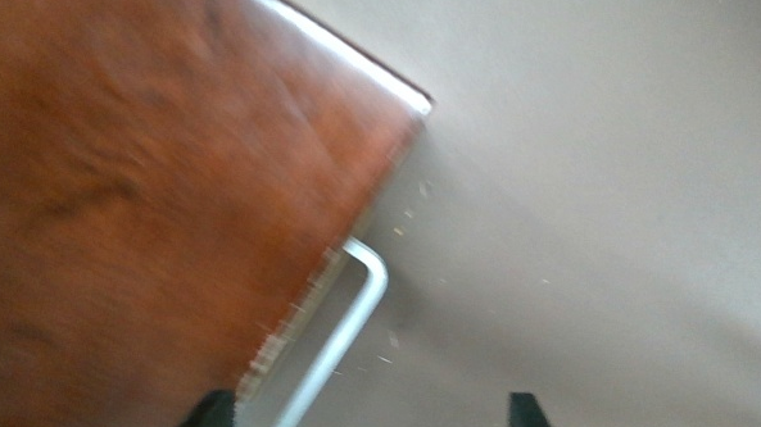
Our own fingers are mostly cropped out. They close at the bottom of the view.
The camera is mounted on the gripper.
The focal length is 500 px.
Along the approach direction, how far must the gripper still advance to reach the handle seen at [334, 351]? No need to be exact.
~18 cm
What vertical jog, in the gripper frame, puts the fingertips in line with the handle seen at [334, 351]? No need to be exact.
down: 4 cm
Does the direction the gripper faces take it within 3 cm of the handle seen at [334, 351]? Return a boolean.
false
